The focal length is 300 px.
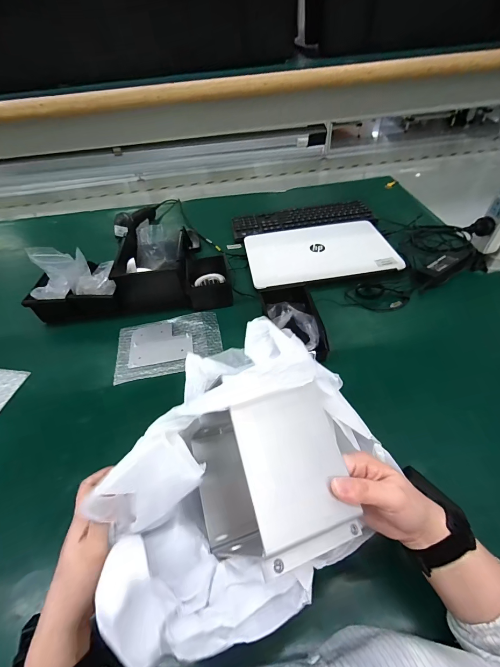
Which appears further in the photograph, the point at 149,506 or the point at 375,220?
the point at 375,220

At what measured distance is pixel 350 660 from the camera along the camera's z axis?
0.253 m

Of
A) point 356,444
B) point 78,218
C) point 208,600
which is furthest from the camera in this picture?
point 78,218

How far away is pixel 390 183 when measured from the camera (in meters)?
1.077

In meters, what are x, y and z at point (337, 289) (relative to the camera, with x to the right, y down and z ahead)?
(0.209, -0.105, 0.729)

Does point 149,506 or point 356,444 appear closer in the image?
point 149,506

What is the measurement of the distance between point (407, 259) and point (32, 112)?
76.7 centimetres

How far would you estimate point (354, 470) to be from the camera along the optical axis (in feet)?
0.943

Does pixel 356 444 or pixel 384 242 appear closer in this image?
pixel 356 444

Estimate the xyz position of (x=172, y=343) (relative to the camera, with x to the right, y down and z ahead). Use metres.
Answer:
(-0.169, 0.023, 0.661)

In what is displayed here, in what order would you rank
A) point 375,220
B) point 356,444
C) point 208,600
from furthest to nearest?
point 375,220
point 356,444
point 208,600

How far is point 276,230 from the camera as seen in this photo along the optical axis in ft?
2.980

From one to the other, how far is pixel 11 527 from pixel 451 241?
3.557 feet

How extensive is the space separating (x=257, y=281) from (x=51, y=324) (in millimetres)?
508

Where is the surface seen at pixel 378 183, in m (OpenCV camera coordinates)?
(0.470, -0.549, 1.112)

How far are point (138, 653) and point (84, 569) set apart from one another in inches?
3.90

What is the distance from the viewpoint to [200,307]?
72.6cm

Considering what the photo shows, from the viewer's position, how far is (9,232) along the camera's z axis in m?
1.130

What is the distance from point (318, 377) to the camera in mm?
338

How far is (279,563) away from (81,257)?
0.721 metres

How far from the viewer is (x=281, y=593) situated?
276 millimetres

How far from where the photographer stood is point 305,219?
0.932 meters

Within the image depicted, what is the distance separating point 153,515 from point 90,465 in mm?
270
